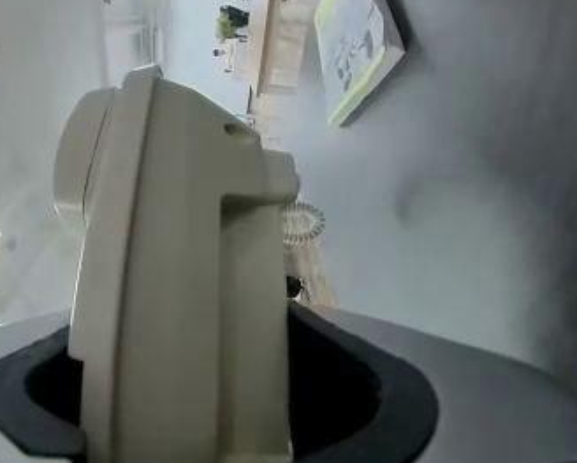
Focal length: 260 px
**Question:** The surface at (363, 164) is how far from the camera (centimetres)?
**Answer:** Approx. 38.1 centimetres

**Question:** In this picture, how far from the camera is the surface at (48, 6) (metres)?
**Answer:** Approx. 1.142 metres

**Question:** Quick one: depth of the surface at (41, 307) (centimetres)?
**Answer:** Approx. 249.1 centimetres

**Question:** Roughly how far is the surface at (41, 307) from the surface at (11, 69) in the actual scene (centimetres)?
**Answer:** Approx. 298.8 centimetres

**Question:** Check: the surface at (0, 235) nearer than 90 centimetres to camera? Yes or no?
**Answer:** No

